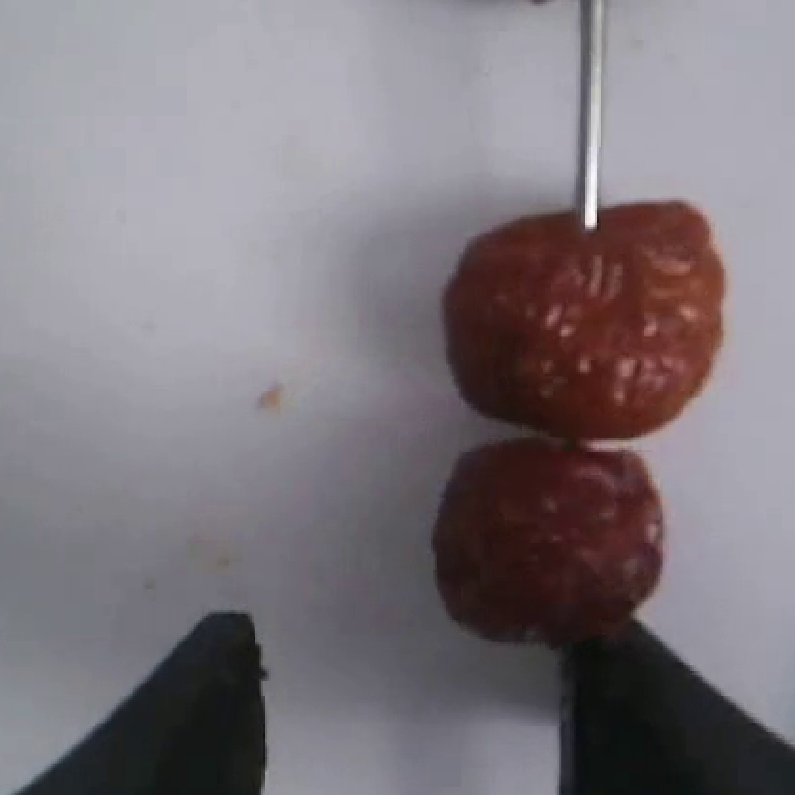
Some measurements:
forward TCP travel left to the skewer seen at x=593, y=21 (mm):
15
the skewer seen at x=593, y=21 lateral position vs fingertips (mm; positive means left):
-21
